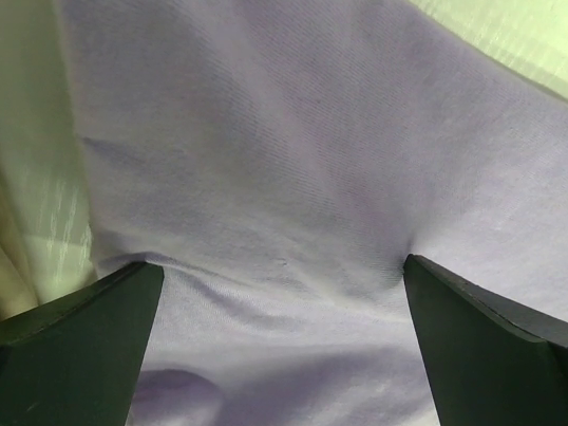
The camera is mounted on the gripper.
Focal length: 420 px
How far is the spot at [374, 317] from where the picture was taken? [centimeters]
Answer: 17.3 cm
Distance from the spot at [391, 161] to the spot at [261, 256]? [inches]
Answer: 2.1 in
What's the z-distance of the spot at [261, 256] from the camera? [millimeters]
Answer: 136 mm
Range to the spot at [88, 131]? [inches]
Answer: 4.3 in
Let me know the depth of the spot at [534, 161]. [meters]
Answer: 0.145 m
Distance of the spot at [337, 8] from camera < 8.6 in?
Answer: yes
